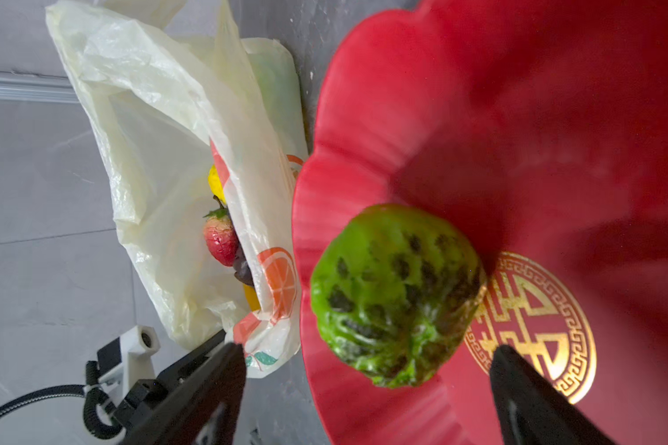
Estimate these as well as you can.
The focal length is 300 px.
After a quarter turn counterclockwise, is the red strawberry located at (220, 235) above or below the green bumpy ball?
A. below B. above
A.
To close the gap between the green bumpy ball and the red strawberry located at (220, 235) by moving only the green bumpy ball, which way should the arm slide it in the image, left or right?
A. right B. left
B.
